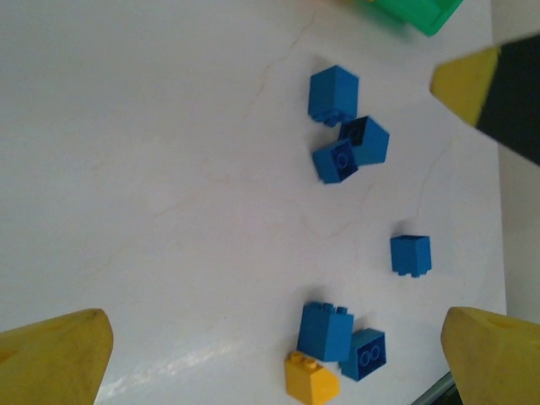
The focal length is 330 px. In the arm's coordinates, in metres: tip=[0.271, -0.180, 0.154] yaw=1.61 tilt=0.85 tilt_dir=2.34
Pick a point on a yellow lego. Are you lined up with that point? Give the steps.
Yellow lego: at (312, 384)
Spot straight below the gripper: (127, 274)
Error right in the image ≈ 0.129 m
Error up in the image ≈ -0.093 m
Image right, in the arm's axes = (cos(yaw), sin(yaw)) = (cos(1.61), sin(1.61)) = (-0.039, 0.999)
Image up, in the arm's axes = (-sin(yaw), cos(yaw)) = (-0.999, -0.039)
Move = error right × image right + error up × image up = 0.129 × (-0.039, 0.999) + (-0.093) × (-0.999, -0.039) = (0.088, 0.132) m
Goal = tip + move = (0.271, -0.180) + (0.088, 0.132) = (0.359, -0.048) m
Distance to move = √(0.088² + 0.132²) = 0.159 m
Lined up (within 0.02 m)? 0.159 ≥ 0.02, so no
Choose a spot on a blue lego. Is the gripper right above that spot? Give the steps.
Blue lego: at (325, 335)
Spot straight below the gripper: (127, 274)
Error right in the image ≈ 0.144 m
Error up in the image ≈ -0.059 m
Image right, in the arm's axes = (cos(yaw), sin(yaw)) = (cos(1.61), sin(1.61)) = (-0.039, 0.999)
Image up, in the arm's axes = (-sin(yaw), cos(yaw)) = (-0.999, -0.039)
Move = error right × image right + error up × image up = 0.144 × (-0.039, 0.999) + (-0.059) × (-0.999, -0.039) = (0.053, 0.146) m
Goal = tip + move = (0.271, -0.180) + (0.053, 0.146) = (0.324, -0.034) m
Distance to move = √(0.053² + 0.146²) = 0.155 m
Lined up (within 0.02 m)? 0.155 ≥ 0.02, so no
